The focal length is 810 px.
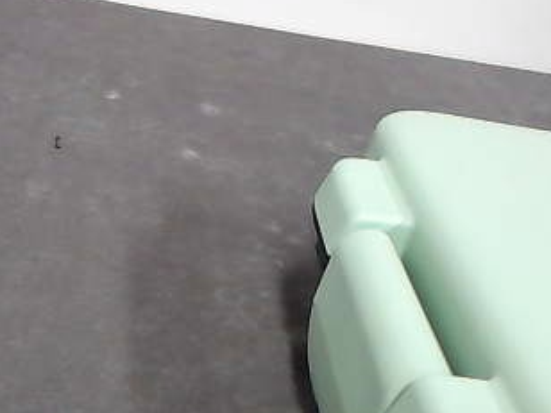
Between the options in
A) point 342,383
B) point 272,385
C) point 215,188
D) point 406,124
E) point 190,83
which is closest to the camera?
point 342,383

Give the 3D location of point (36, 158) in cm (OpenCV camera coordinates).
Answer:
(-12.6, -2.6, 42.2)

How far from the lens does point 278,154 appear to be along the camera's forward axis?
19.43 inches

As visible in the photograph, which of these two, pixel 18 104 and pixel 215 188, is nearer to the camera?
pixel 215 188

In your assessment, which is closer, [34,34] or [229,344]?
[229,344]

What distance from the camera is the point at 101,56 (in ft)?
1.870

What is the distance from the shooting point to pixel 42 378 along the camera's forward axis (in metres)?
0.283

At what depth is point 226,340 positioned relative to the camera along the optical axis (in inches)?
12.85

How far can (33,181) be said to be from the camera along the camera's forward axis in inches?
15.76

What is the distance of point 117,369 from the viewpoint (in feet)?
0.974

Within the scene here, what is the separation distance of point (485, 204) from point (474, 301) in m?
0.056

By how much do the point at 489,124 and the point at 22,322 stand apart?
208mm

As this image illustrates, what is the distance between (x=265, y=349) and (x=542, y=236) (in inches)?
4.55

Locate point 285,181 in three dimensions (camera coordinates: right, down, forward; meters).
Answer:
(0.005, -0.014, 0.464)

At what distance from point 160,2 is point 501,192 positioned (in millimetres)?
461

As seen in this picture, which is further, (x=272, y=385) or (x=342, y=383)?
(x=272, y=385)

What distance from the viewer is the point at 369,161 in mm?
319

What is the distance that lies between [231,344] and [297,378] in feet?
0.100

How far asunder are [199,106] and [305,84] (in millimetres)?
110

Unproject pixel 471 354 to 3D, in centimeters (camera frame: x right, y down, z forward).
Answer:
(5.3, 4.1, 22.7)

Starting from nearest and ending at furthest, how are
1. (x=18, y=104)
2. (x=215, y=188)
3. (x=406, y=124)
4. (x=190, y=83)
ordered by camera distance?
(x=406, y=124) → (x=215, y=188) → (x=18, y=104) → (x=190, y=83)

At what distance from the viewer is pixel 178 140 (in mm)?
481

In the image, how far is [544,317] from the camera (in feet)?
0.759
